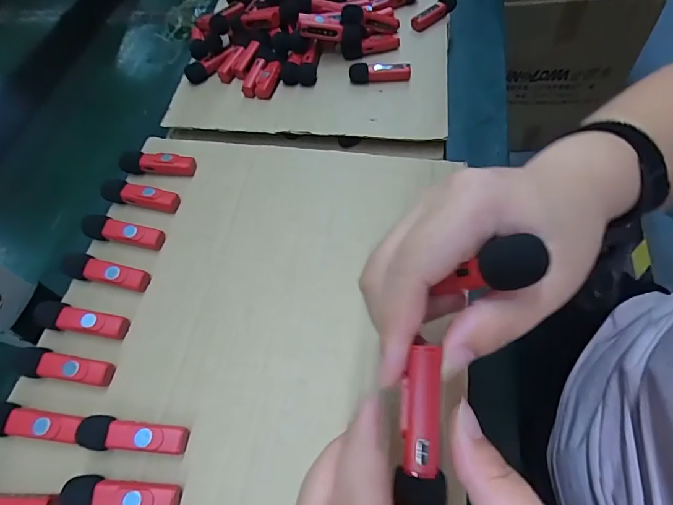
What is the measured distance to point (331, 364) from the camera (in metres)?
0.278

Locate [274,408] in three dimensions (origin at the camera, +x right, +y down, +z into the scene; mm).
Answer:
(-39, 99, 267)

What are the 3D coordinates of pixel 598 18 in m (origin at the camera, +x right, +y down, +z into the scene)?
(0.582, -0.519, 0.932)

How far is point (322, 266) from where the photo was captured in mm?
318

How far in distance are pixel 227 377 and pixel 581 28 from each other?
3.615 feet

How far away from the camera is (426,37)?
491 millimetres

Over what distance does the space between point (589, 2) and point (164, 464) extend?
113.4 centimetres

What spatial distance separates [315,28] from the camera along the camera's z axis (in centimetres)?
43.8

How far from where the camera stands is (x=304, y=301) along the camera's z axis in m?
0.300

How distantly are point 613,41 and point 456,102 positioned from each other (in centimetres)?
79.4

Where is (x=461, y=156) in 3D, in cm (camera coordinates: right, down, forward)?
(12.7, -9.8, 42.8)

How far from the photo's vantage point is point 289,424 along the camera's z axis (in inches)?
10.35

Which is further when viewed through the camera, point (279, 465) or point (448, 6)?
point (448, 6)

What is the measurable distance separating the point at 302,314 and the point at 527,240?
0.178m

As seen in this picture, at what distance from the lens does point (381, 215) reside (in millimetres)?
332

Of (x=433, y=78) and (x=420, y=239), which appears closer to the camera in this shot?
(x=420, y=239)

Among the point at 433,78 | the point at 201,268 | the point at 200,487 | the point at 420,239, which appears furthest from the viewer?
the point at 433,78

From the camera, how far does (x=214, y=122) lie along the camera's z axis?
437mm

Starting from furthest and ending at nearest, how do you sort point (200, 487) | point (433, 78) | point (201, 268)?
point (433, 78)
point (201, 268)
point (200, 487)

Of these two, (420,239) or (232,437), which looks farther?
(232,437)

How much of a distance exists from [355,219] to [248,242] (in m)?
0.088

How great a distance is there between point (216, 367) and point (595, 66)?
1.161 meters

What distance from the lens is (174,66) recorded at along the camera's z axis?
0.545 meters
